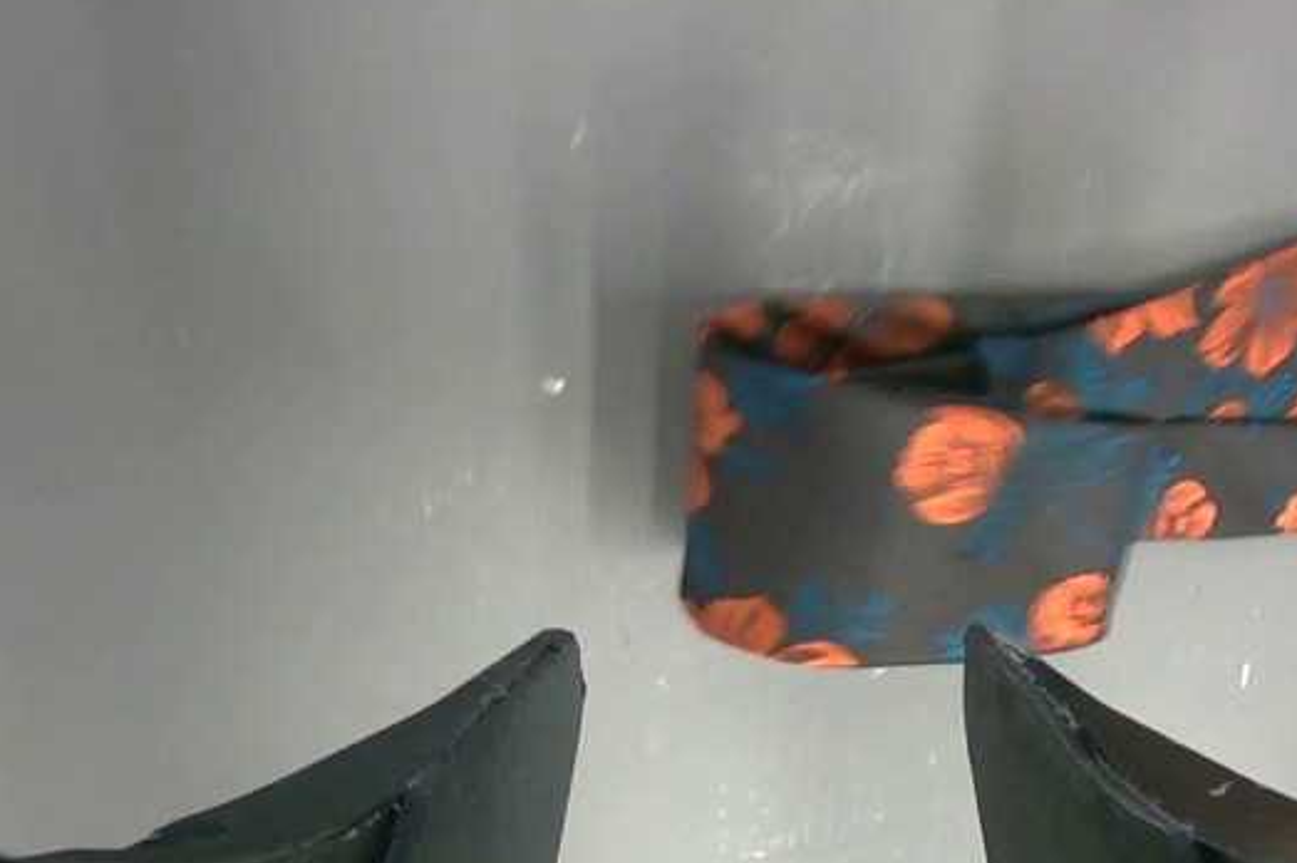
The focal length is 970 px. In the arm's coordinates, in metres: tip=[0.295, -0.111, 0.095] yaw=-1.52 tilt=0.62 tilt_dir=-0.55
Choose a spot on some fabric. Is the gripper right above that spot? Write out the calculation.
Fabric: pixel (923, 464)
Going straight down, the gripper lands at: (681, 546)
Offset right in the picture: about 0.039 m
Offset up in the picture: about 0.019 m
Picture right, in the arm's axes = (cos(yaw), sin(yaw)) = (cos(-1.52), sin(-1.52)) = (0.051, -0.999)
Picture up, in the arm's axes = (-sin(yaw), cos(yaw)) = (0.999, 0.051)
Move = offset right * picture right + offset up * picture up = 0.039 * (0.051, -0.999) + 0.019 * (0.999, 0.051) = (0.021, -0.038) m
New position = tip + move = (0.295, -0.111) + (0.021, -0.038) = (0.316, -0.149) m
Length of the move = sqrt(0.021^2 + (-0.038)^2) = 0.043 m
Lined up (within 0.02 m)? 0.043 >= 0.02, so no
